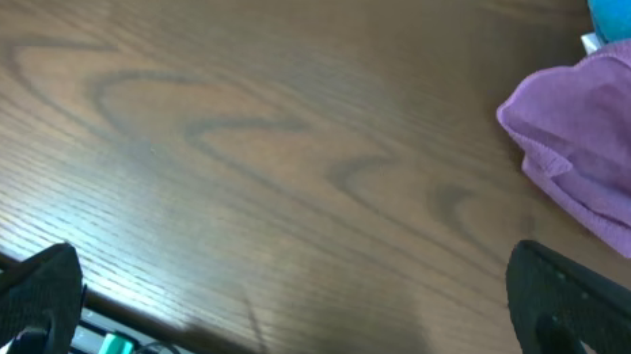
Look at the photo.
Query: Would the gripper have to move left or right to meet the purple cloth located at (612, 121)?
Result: right
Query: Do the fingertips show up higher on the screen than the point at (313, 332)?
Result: yes
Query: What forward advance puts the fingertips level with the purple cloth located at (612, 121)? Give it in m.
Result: 0.267
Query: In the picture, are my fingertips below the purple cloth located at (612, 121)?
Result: yes
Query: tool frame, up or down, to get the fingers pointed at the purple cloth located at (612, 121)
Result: down
